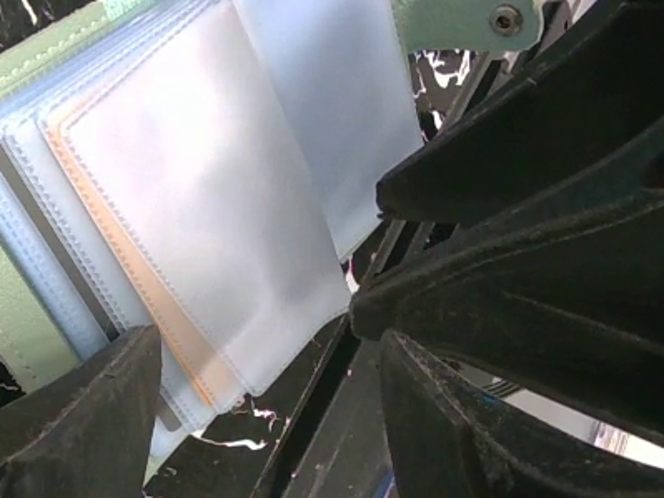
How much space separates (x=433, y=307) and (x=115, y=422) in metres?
0.076

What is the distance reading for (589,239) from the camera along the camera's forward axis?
129mm

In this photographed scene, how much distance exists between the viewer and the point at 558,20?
1.172ft

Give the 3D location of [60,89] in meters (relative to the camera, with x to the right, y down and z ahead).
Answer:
(-0.051, -0.030, 0.120)

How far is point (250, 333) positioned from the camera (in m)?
0.171

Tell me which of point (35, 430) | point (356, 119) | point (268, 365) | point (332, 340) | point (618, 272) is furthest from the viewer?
point (332, 340)

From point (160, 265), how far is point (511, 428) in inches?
3.36

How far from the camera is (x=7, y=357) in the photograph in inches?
4.87

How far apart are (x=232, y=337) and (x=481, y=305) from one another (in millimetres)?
62

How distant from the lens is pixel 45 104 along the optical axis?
117 mm

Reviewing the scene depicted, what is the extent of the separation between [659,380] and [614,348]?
0.038ft

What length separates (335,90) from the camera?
189 mm

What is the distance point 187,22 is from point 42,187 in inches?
1.92

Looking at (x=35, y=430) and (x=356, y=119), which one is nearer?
(x=35, y=430)

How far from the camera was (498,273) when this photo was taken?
13.9 cm

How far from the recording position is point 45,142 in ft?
0.386

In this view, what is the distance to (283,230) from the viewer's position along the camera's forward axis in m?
0.175

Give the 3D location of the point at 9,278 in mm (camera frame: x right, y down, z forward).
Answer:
(-62, 6, 121)

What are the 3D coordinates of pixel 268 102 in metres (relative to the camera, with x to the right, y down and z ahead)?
(-0.016, -0.037, 0.166)

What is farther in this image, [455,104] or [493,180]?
[455,104]

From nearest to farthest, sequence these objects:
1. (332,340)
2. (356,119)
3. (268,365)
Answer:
(268,365), (356,119), (332,340)

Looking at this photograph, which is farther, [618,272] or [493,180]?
[493,180]

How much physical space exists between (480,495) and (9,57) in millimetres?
110
